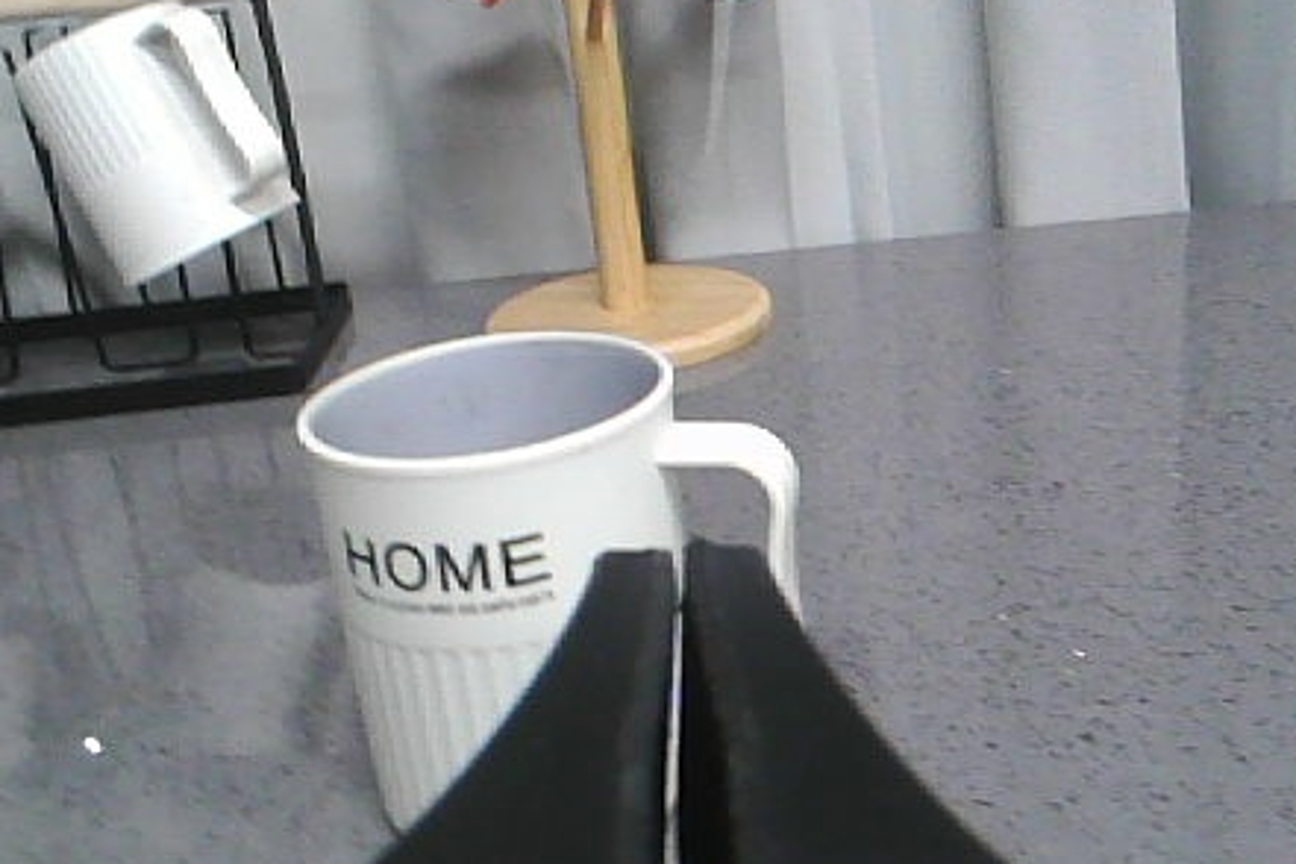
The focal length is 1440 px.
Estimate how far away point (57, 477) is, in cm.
57.1
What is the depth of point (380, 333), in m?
0.714
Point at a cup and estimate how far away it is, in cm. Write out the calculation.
Location: (142, 110)
Edges: (97, 22), (214, 243)
Apparent size = sqrt((214 - 97)^2 + (243 - 22)^2) = 250 px
Physical size: about 10.3 cm
Depth = focal length * physical size / apparent size = 1440 * 10.3 / 250 = 59.3 cm
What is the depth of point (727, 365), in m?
0.607
